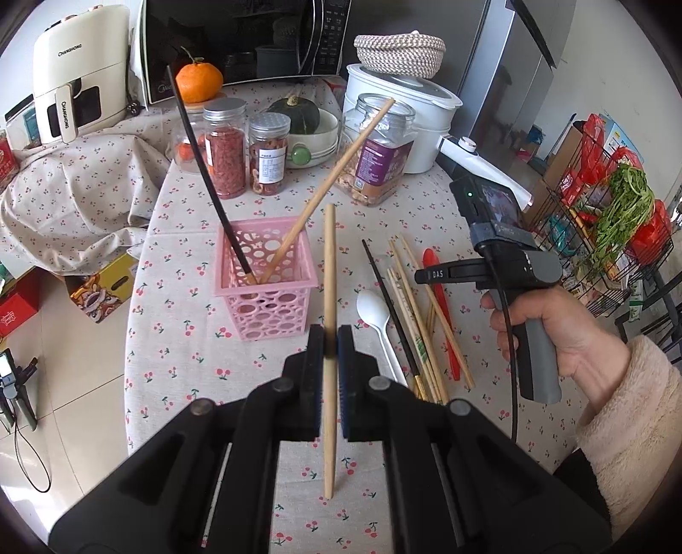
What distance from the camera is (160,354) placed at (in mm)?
223

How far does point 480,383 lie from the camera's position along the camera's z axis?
9.95 inches

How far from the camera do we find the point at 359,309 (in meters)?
0.291

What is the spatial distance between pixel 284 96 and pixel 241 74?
153 millimetres

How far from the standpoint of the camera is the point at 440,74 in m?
0.483

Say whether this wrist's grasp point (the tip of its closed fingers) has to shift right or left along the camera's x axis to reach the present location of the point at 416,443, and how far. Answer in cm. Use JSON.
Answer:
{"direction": "right", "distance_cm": 2.2}

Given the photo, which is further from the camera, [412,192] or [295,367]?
[412,192]

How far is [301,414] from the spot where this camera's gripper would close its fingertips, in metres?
0.062

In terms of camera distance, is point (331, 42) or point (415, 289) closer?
point (415, 289)

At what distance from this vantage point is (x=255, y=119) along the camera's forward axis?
0.307 metres

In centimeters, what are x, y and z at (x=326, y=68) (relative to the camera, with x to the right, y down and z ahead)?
(-0.8, -48.1, 50.2)

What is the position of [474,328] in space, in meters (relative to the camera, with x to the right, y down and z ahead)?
(0.191, 0.080, 0.302)

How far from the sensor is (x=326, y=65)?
49.5cm

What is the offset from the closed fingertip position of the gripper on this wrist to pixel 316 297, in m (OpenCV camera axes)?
(-0.015, 0.000, 0.168)

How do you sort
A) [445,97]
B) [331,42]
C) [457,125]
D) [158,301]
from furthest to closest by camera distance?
[457,125], [331,42], [445,97], [158,301]

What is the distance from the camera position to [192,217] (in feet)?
1.111

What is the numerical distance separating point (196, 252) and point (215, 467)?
299 millimetres

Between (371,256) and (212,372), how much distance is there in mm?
243

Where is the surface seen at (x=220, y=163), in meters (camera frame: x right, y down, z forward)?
(-0.151, -0.144, 0.320)

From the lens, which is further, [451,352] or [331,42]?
[331,42]

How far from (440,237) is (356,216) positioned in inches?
5.62

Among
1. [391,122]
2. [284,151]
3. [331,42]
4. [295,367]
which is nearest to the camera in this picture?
[295,367]

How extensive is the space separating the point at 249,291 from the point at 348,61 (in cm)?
71.9

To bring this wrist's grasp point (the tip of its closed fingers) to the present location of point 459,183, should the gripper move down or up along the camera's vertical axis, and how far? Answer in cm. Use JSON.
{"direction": "up", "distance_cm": 11.2}

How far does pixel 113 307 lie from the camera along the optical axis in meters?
0.510

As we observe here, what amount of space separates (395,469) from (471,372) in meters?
0.277

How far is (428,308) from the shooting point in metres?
0.313
